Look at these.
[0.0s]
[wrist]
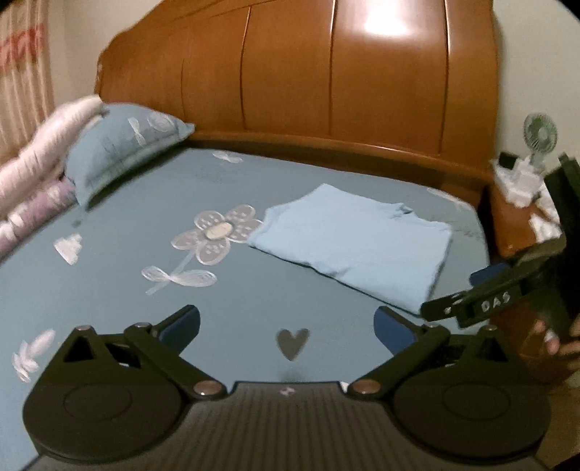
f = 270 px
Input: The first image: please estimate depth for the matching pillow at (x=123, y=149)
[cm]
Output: 63.4 cm.
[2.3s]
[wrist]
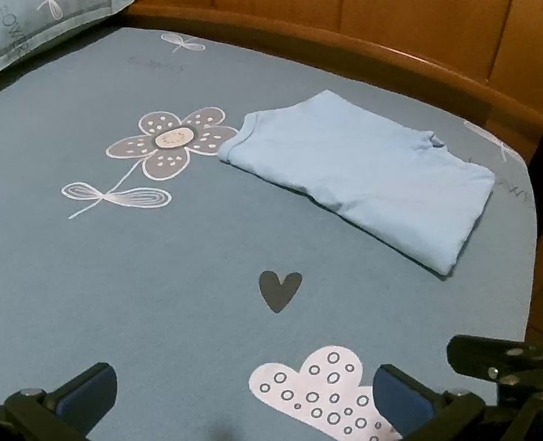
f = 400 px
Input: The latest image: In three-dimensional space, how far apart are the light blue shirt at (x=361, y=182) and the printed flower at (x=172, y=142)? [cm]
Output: 22.8 cm.
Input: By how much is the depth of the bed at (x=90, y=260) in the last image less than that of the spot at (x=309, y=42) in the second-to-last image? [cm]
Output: 17.9 cm.
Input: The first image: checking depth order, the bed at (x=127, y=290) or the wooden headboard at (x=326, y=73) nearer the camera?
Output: The bed.
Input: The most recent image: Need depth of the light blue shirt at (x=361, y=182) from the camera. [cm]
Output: 39.4 cm.
